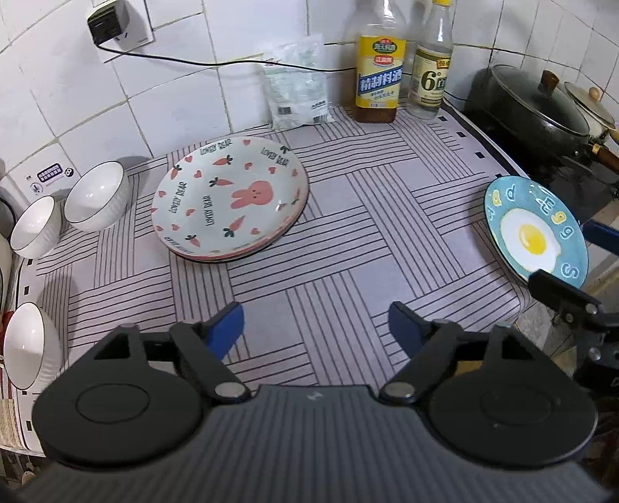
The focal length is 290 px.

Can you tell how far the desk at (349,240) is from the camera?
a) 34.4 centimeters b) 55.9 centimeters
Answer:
a
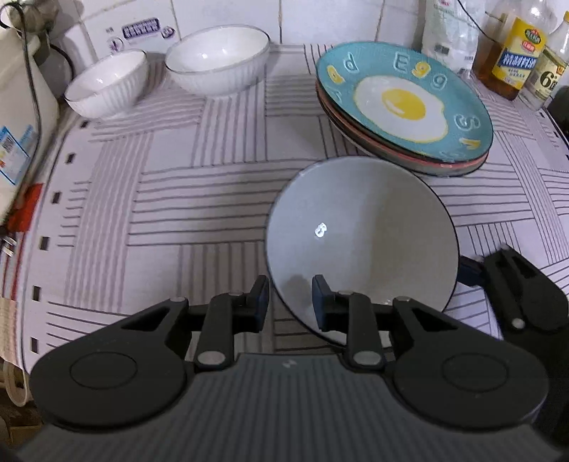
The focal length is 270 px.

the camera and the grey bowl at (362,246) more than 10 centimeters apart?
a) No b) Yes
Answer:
b
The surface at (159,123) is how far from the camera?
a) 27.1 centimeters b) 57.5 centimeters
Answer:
a
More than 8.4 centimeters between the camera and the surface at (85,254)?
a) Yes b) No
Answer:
a
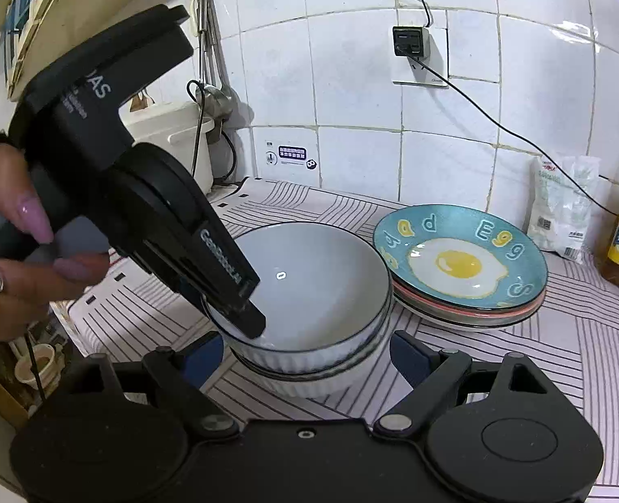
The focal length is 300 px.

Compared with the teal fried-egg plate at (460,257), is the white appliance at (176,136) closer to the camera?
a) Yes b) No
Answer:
b
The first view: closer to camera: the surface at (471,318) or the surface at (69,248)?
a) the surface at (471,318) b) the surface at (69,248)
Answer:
a
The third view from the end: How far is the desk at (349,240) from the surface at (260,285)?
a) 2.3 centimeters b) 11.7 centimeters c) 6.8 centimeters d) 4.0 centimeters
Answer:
b
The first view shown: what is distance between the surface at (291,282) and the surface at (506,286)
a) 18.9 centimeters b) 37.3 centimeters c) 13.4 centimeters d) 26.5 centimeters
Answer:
d
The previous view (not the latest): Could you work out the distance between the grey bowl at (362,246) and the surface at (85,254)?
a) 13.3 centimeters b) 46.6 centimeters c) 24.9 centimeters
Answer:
c
